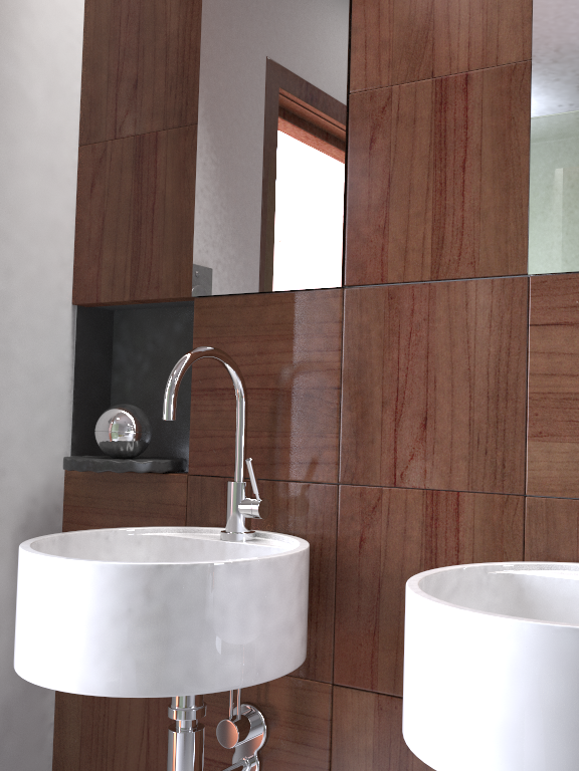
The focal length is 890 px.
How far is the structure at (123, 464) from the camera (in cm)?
166.3
